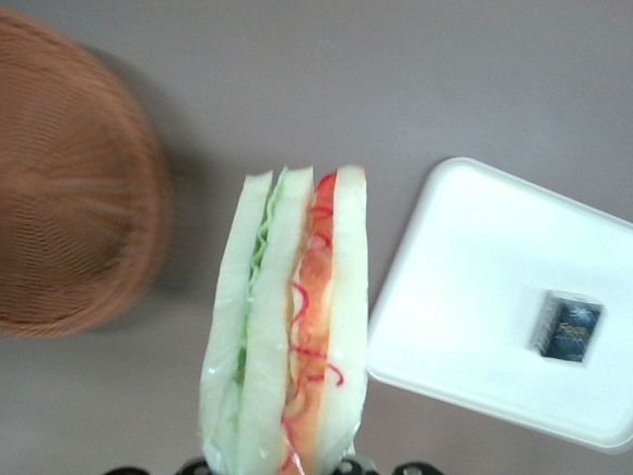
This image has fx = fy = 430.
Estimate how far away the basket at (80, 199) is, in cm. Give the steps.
Physical size: about 25.4 cm
Edge pixels: (79, 46), (79, 331)
Size in pixels = 331 - 46 = 285 px
Depth = focal length * physical size / size in pixels = 430 * 25.4 / 285 = 38.3 cm
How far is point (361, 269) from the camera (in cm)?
12.7
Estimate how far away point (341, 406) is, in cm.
10.9
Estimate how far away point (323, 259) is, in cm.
12.6
